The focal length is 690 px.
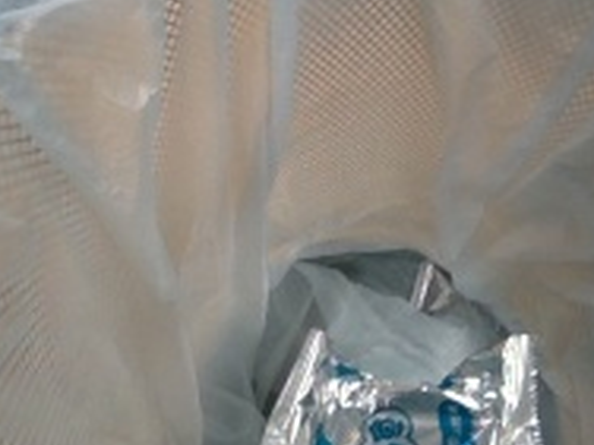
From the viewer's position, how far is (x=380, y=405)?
0.347m

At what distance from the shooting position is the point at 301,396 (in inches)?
13.63

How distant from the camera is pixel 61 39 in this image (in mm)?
138

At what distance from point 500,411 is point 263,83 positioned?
21.8 cm

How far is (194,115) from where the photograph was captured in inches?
7.63

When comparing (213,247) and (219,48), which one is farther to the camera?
(213,247)

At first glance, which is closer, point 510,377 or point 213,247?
point 213,247

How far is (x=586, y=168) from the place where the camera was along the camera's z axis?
0.834ft

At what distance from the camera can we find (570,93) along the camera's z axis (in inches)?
9.09

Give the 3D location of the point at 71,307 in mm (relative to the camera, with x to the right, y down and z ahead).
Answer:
(-57, 22, 173)

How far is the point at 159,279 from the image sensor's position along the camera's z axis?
0.209 metres

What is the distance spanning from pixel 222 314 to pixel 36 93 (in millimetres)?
166

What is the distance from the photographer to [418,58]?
9.40 inches

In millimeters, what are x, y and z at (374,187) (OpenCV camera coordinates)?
(36, -16, 320)

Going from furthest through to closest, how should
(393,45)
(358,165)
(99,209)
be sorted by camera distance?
(358,165)
(393,45)
(99,209)

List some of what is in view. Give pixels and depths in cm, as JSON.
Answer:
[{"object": "lined bin", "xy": [497, 20], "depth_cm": 21.7}, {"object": "silver wrapper", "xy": [402, 440], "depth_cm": 34.4}]

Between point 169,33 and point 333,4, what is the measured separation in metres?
0.061

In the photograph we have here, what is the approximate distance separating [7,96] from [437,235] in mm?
247
